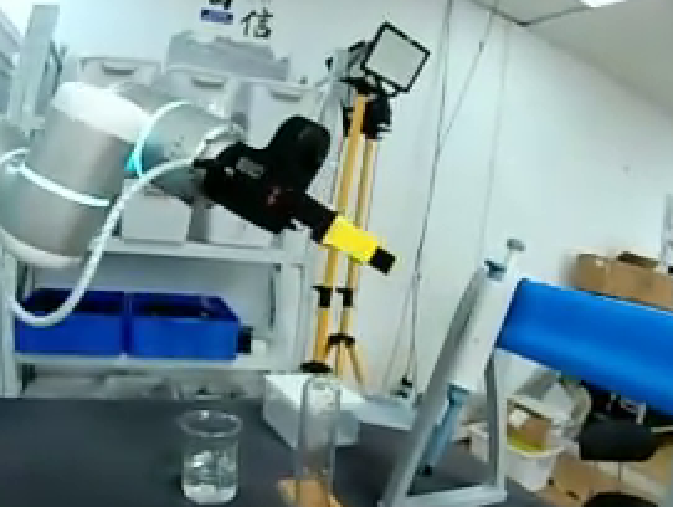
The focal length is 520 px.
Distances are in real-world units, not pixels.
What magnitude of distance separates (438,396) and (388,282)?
232.5 centimetres

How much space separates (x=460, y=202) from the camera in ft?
9.786

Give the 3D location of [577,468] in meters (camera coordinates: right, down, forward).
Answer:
(1.302, 1.120, 2.434)

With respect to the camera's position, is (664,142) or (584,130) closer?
(584,130)

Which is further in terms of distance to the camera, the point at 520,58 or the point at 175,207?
the point at 520,58

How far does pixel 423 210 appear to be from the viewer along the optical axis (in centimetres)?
288.5

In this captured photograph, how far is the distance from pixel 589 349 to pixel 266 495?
1.205 feet

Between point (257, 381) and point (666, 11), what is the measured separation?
9.910 feet

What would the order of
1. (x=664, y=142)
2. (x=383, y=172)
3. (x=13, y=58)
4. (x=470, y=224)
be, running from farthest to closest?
(x=664, y=142), (x=470, y=224), (x=383, y=172), (x=13, y=58)

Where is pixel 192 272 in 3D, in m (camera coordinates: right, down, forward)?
(-0.674, 0.072, 2.402)

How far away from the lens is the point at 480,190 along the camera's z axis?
3.037 m

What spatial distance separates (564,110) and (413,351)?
77.53 inches

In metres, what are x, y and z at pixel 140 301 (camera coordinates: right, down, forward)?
(-0.863, 0.186, 2.191)

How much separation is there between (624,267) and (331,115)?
89.80 inches

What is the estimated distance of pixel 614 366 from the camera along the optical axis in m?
0.340

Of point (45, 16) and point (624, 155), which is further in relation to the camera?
point (624, 155)

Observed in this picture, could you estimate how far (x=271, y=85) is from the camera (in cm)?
195.0

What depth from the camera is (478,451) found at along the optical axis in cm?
227.9

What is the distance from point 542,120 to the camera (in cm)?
320.9

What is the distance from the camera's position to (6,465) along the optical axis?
0.478 meters

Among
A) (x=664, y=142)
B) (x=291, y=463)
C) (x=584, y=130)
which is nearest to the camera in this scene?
(x=291, y=463)

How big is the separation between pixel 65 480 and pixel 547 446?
7.261 ft

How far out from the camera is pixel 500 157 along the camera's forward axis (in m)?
3.089
